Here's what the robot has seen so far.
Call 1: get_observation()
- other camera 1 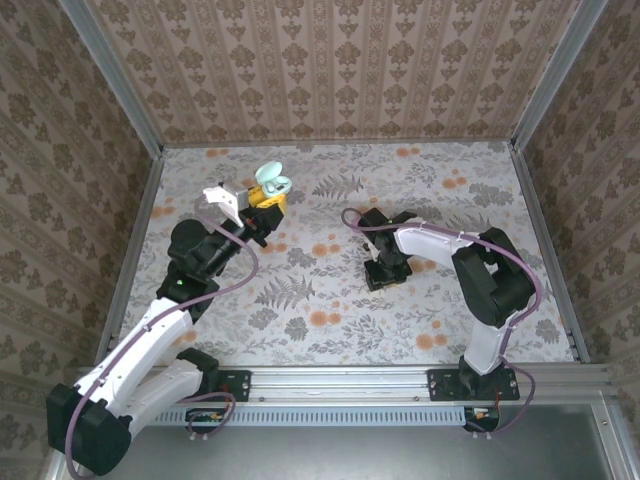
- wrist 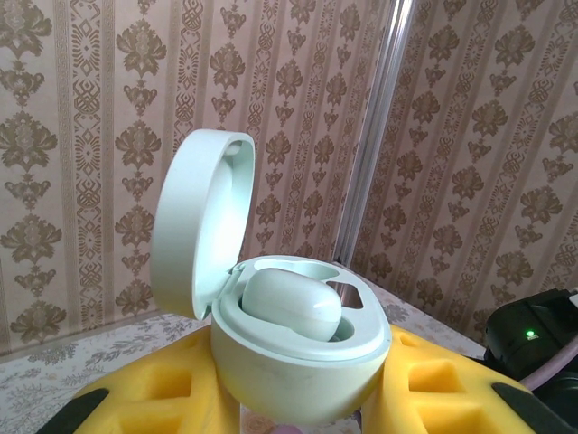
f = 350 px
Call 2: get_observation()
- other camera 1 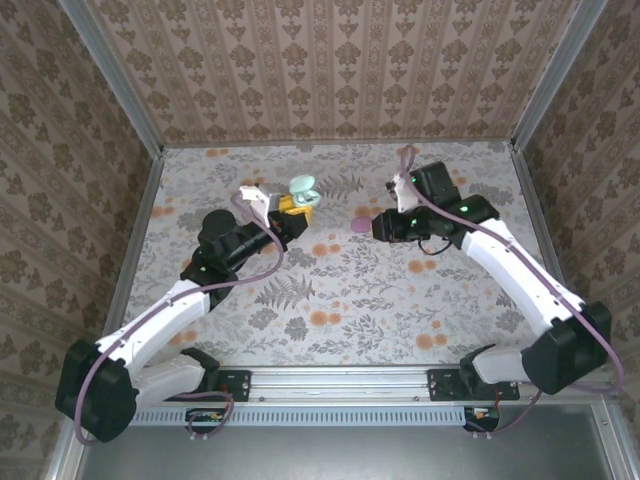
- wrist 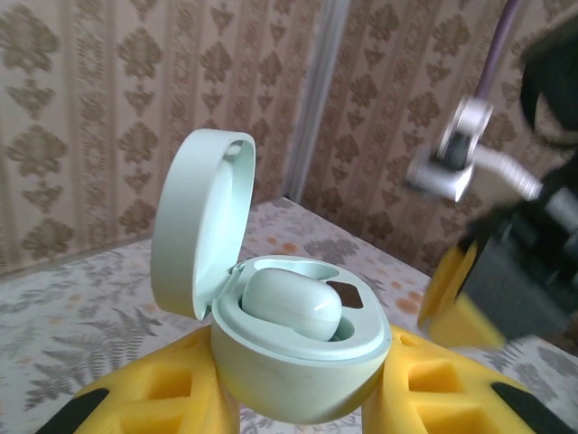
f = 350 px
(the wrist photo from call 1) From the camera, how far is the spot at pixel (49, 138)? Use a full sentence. The distance between the lens and the spot at pixel (49, 138) is 45.7 cm.
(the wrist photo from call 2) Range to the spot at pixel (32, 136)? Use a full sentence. The distance from the camera to the spot at pixel (32, 136) comes out to 45.0 cm.
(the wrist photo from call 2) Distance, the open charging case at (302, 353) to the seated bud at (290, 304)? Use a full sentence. As the crow flies, the open charging case at (302, 353) to the seated bud at (290, 304) is 1.0 cm.
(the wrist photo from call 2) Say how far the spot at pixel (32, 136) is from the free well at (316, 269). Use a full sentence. The real-world distance between the spot at pixel (32, 136) and the free well at (316, 269) is approximately 50.2 cm.
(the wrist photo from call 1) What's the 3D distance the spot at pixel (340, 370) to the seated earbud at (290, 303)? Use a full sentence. Measured in 3D, the distance from the spot at pixel (340, 370) to the seated earbud at (290, 303) is 1.5 cm.
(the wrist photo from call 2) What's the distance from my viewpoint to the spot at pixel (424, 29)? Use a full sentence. The distance from the camera to the spot at pixel (424, 29) is 67.0 cm.
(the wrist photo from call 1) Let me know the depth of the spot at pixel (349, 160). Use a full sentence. Looking through the camera, the spot at pixel (349, 160) is about 90.3 cm away.
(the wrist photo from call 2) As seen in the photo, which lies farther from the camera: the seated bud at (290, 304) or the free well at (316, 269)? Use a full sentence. Of the seated bud at (290, 304) and the free well at (316, 269), the more distant from the viewpoint is the free well.
